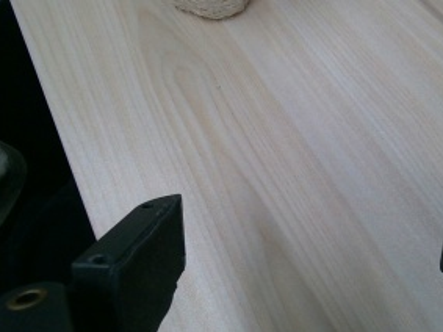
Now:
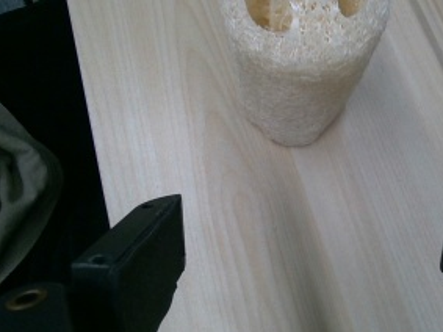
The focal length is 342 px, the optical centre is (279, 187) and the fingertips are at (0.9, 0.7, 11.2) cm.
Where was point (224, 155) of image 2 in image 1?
[161, 42]
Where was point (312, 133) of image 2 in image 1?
[239, 1]
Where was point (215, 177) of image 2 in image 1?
[154, 62]
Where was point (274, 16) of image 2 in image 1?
out of view
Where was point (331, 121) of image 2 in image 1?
out of view
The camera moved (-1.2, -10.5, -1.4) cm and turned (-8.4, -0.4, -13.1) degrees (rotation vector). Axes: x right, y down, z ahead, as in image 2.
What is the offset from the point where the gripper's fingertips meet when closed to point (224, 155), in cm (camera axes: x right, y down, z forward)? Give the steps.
Match in image 1: (161, 42)
Lens distortion: small
With the camera's turn undone = (161, 42) rotated by (8.4, 0.4, 13.1) degrees = (199, -46)
Disparity in y = -46 - 155 = -201 px
Pixels from centre = -46 - 187 = -233 px
Depth = (focal length · move down - pixels from centre · move ahead) / disparity = (342 · (-10.5) - (-233) · (-1.4)) / (-201) = (-3591 - 326.2) / (-201) = -3917.2 / (-201) = 19.5 cm
Right of the camera = (x - centre x) · depth / focal length = (224 - 279) · 19.5 / 342 = -3.1 cm
Down from the camera = (y - centre y) · depth / focal length = (155 - 187) · 19.5 / 342 = -1.8 cm
From the fingertips = (right, down, depth) - fingertips = (-3.1, -1.8, 19.5) - (0.9, 0.7, 11.2) = (-4.0, -2.5, 8.3) cm
Between the fingers? no
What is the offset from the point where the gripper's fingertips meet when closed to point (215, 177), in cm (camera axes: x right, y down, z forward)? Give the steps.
Match in image 1: (154, 62)
Lens distortion: small
With the camera's turn undone = (154, 62) rotated by (8.4, 0.4, 13.1) degrees = (187, -25)
Disparity in y = -25 - 177 = -202 px
Pixels from centre = -25 - 187 = -212 px
Depth = (focal length · move down - pixels from centre · move ahead) / disparity = (342 · (-10.5) - (-212) · (-1.4)) / (-202) = (-3591 - 296.8) / (-202) = -3887.8 / (-202) = 19.2 cm
Right of the camera = (x - centre x) · depth / focal length = (215 - 279) · 19.2 / 342 = -3.6 cm
Down from the camera = (y - centre y) · depth / focal length = (177 - 187) · 19.2 / 342 = -0.6 cm
From the fingertips = (right, down, depth) - fingertips = (-3.6, -0.6, 19.2) - (0.9, 0.7, 11.2) = (-4.5, -1.3, 8.0) cm
Between the fingers? no
